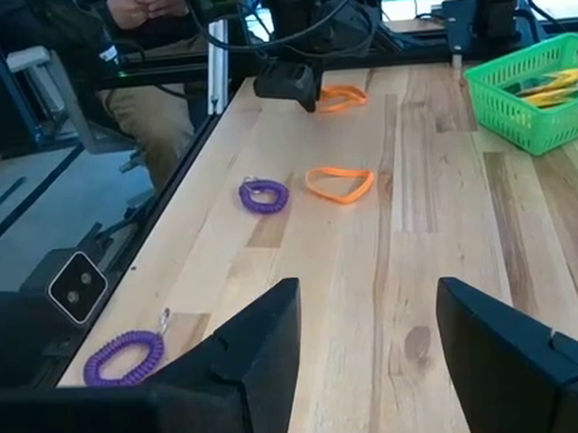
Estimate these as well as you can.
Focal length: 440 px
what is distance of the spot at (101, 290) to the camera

14.2 in.

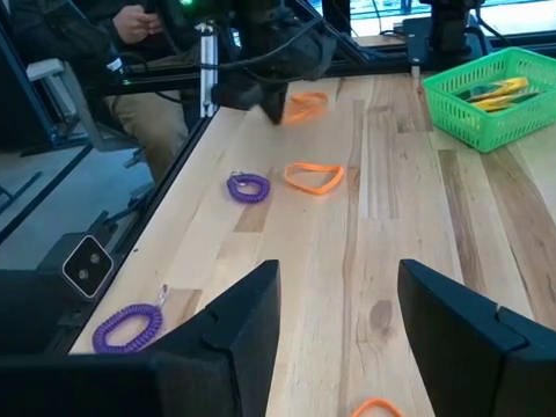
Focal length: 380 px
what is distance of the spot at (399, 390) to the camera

9.5 in.

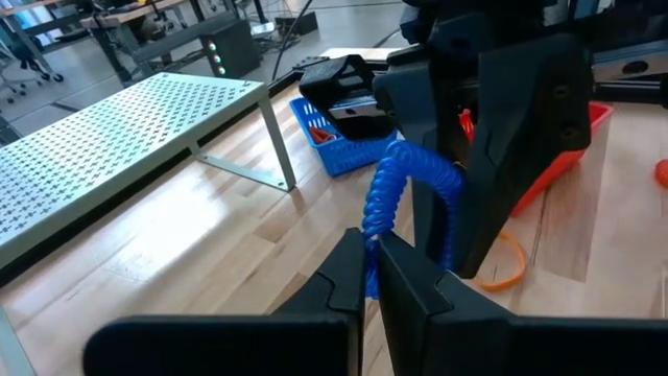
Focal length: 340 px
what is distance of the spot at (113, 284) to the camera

14.1 in.

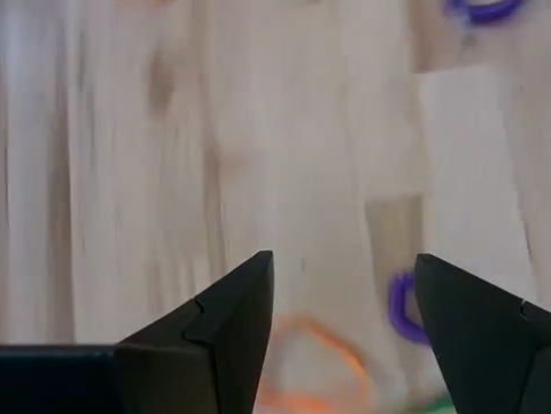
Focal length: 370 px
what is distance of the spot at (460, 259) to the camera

7.4 in.

